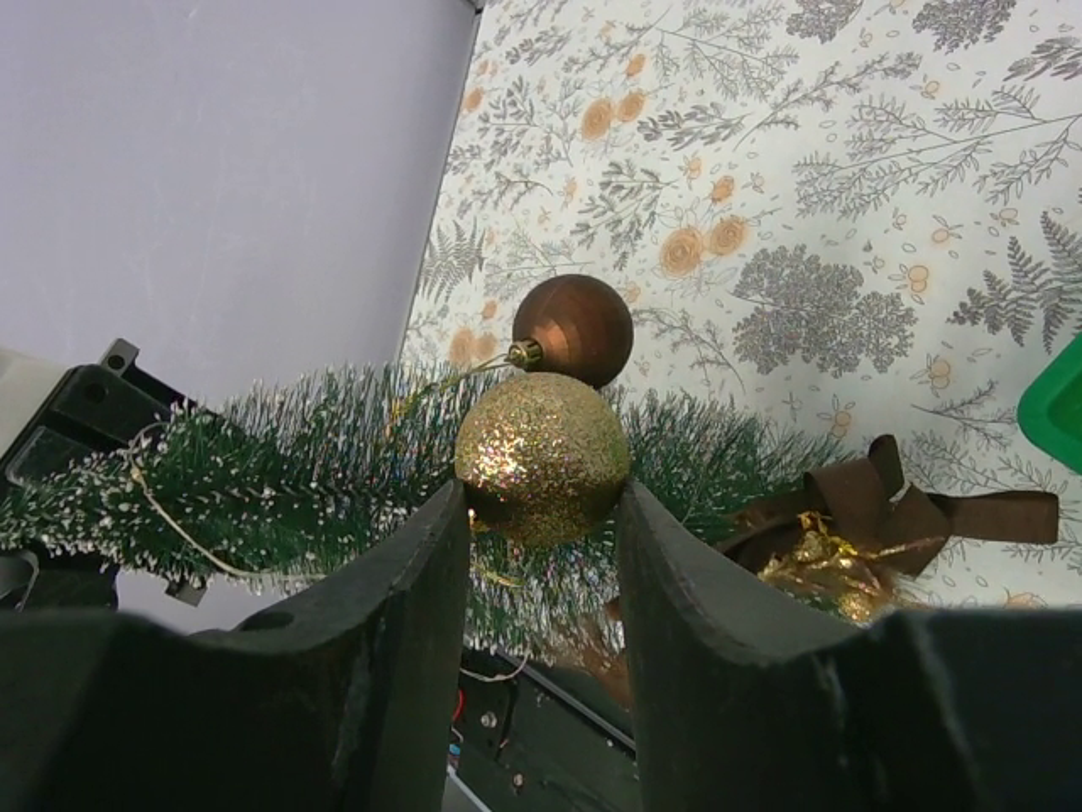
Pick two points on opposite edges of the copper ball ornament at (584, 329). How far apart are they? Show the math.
True size ≈ 4.7 cm
Endpoints: (517, 313), (633, 342)
Apparent size = sqrt((633 - 517)^2 + (342 - 313)^2) = 120 px
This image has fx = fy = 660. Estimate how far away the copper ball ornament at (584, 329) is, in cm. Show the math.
Depth = focal length * true size / apparent size = 660 * 4.7 / 120 = 25.9 cm
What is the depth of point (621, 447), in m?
0.141
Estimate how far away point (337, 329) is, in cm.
82.4
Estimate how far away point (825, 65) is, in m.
0.454
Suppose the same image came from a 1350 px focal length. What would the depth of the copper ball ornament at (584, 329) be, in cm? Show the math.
Depth = focal length * true size / apparent size = 1350 * 4.7 / 120 = 52.9 cm
